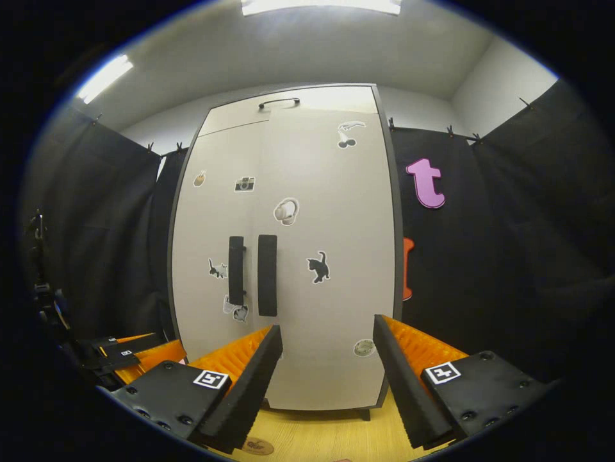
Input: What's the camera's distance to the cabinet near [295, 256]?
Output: About 36.8 cm.
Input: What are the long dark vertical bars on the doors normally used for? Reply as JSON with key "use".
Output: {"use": "pulling the doors open and closed"}
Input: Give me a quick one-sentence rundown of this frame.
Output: A fisheye view of a tall, pale cabinet with stickers and dark handles, with black curtains around it and an orange-and-black gripper in the foreground.
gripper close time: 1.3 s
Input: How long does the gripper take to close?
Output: 1.3 s
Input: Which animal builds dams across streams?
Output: Beaver
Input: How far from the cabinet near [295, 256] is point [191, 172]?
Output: About 38.4 cm.
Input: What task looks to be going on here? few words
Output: Probably opening the cabinet
